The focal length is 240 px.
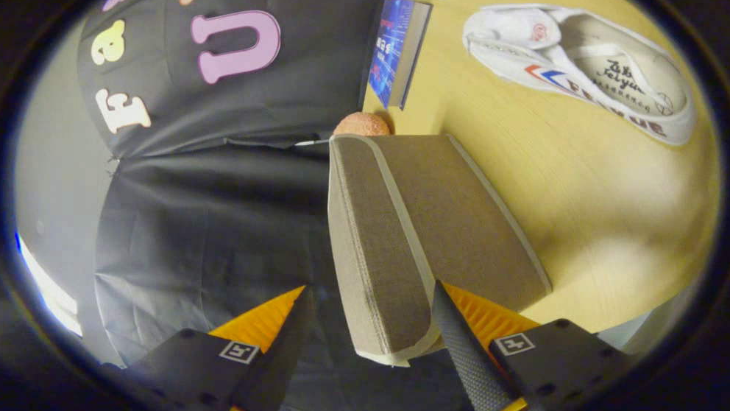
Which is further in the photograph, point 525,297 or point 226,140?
point 226,140

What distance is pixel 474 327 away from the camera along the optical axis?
3.47 inches

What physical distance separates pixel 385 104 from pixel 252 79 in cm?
54.8

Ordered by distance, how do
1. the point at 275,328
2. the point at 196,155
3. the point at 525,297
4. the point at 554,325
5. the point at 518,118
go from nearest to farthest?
1. the point at 554,325
2. the point at 275,328
3. the point at 525,297
4. the point at 518,118
5. the point at 196,155

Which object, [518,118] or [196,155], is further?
[196,155]

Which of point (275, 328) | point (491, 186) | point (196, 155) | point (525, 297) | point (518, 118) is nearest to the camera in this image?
point (275, 328)

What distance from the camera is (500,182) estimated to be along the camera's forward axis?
9.82 inches

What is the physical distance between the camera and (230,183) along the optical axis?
799 mm

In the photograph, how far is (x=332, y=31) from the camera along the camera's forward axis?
57.4 centimetres

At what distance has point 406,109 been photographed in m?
0.448

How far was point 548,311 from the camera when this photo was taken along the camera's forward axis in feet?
0.594

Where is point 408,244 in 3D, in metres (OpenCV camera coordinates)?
(0.034, 0.035, 0.183)

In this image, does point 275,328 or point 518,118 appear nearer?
point 275,328

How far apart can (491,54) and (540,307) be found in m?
0.308

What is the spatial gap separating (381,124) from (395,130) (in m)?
0.036

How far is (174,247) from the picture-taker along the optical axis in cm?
61.7

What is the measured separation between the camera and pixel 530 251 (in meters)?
0.201

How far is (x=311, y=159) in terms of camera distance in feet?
2.909

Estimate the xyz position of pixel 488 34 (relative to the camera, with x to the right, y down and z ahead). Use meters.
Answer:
(0.113, -0.179, 0.144)

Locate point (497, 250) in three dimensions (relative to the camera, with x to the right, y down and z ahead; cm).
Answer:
(12.2, 4.9, 19.7)

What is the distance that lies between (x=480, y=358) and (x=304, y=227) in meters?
0.737

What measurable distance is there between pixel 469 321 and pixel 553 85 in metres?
0.214

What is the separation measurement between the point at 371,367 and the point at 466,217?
1.895 ft
